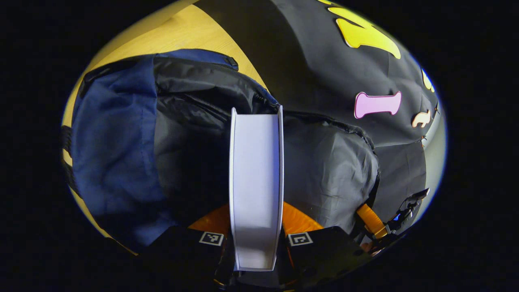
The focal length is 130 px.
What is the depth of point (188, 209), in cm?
11.3
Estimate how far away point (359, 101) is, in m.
0.333
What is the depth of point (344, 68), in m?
0.266
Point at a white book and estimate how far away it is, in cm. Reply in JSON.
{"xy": [255, 182], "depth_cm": 8.9}
